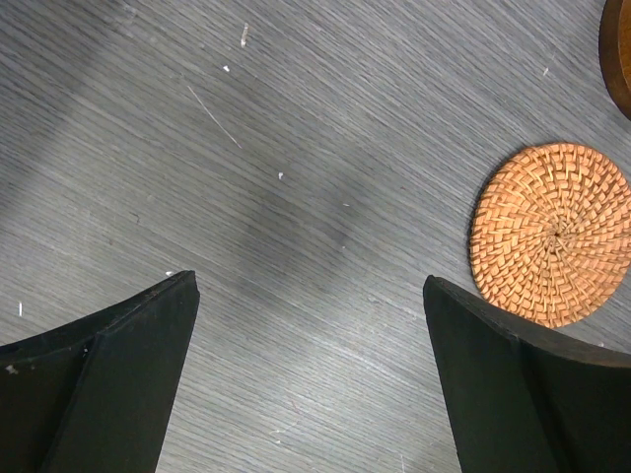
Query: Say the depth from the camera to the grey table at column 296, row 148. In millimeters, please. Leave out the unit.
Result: 191
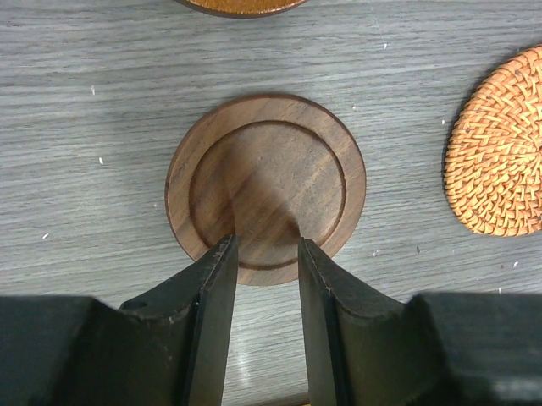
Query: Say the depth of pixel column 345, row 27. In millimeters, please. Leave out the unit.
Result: 131
